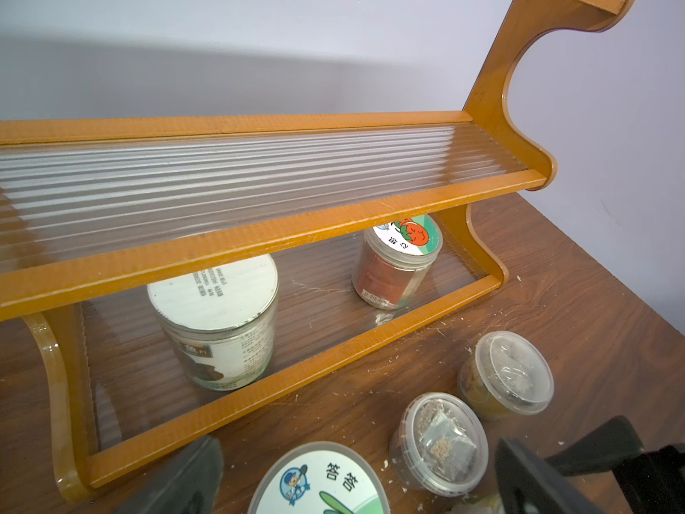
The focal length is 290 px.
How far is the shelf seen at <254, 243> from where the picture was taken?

Around 0.169 meters.

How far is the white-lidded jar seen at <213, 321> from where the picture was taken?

Around 0.185 meters.

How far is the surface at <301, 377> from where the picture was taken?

Around 0.267 meters.

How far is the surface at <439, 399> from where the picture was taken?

Around 0.236 meters.

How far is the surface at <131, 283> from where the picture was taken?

Around 0.145 meters.

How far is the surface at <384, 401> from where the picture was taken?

Around 0.288 meters.

